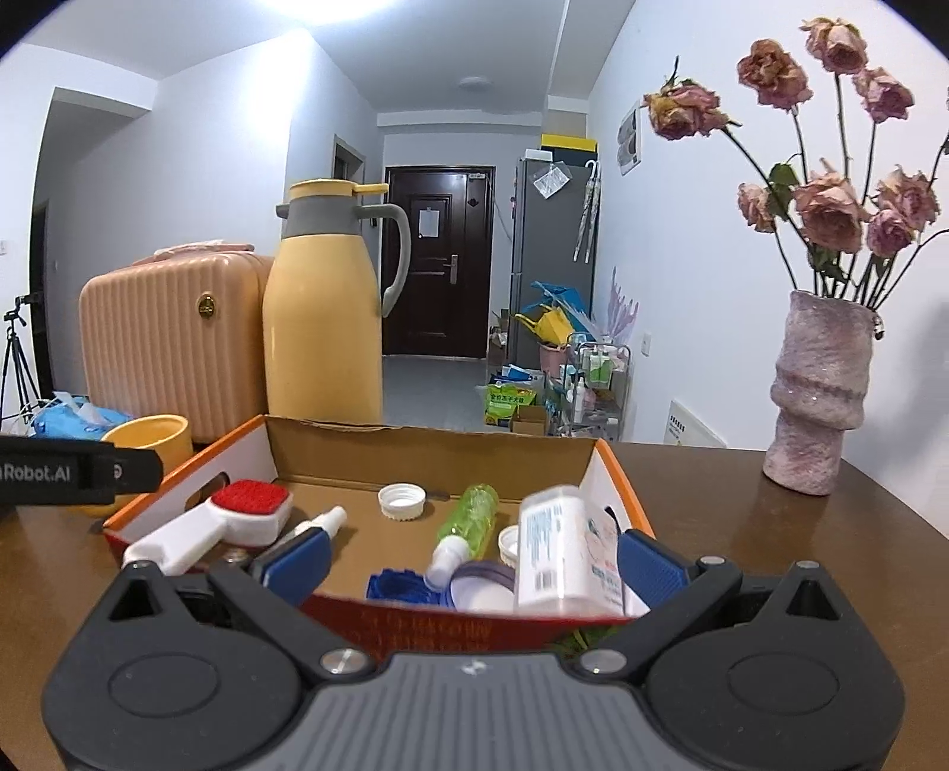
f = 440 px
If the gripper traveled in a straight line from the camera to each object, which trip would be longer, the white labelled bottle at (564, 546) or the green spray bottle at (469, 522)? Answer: the green spray bottle
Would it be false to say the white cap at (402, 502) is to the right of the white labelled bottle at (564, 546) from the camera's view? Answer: yes
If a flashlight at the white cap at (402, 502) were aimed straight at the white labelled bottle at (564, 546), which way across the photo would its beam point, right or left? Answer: right
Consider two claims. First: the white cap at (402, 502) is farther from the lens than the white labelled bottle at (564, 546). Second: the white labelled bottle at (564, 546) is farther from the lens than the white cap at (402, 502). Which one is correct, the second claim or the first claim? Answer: the first claim
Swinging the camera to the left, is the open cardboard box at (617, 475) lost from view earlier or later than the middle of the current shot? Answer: earlier
